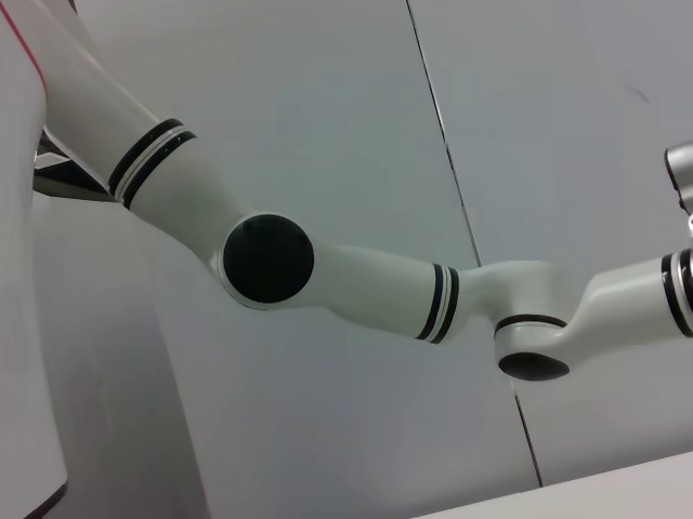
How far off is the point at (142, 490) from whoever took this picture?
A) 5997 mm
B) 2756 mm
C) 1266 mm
B) 2756 mm
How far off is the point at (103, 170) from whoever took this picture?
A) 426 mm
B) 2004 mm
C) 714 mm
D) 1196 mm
A) 426 mm
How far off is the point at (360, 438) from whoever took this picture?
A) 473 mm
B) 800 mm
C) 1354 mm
B) 800 mm
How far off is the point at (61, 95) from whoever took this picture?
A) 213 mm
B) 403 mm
B) 403 mm
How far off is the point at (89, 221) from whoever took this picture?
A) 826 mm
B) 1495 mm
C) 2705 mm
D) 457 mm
C) 2705 mm
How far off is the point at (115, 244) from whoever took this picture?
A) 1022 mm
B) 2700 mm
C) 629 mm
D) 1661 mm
B) 2700 mm
